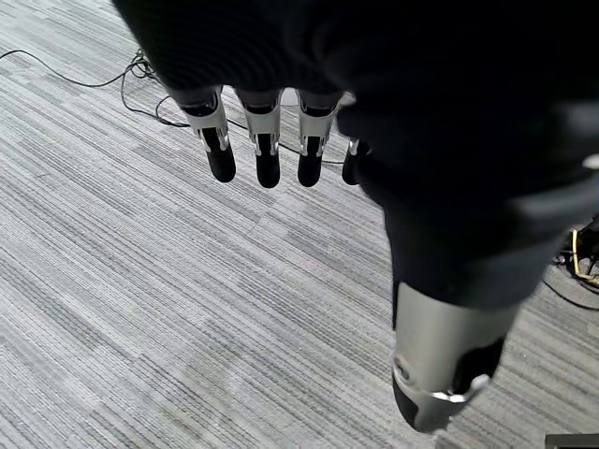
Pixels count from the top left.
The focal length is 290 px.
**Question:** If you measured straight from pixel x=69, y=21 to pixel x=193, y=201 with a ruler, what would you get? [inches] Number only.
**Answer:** 41.4

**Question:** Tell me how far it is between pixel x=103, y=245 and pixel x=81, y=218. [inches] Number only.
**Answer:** 4.2

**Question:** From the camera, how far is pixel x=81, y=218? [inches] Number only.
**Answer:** 27.5

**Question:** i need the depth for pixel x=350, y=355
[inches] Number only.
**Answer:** 22.6

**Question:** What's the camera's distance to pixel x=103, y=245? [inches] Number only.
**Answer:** 26.2

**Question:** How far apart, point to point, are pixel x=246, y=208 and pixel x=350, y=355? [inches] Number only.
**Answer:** 17.5

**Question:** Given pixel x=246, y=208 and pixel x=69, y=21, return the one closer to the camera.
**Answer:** pixel x=246, y=208

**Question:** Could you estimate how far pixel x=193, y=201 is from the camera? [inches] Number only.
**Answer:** 30.1

